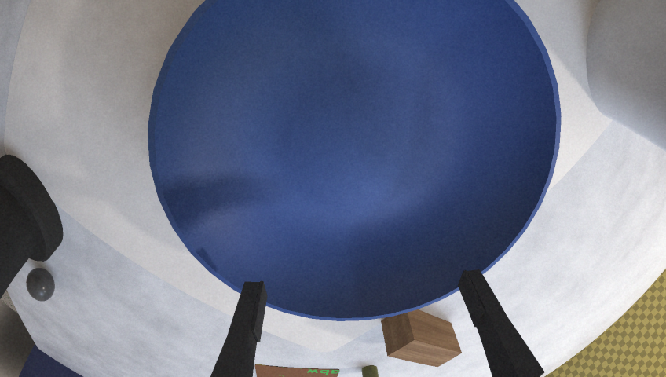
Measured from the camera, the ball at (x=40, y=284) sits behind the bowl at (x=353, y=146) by 28 mm.
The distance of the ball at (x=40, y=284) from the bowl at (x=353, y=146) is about 297 mm.
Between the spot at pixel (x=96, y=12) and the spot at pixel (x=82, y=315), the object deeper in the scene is the spot at pixel (x=82, y=315).
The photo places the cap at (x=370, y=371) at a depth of 249 mm.
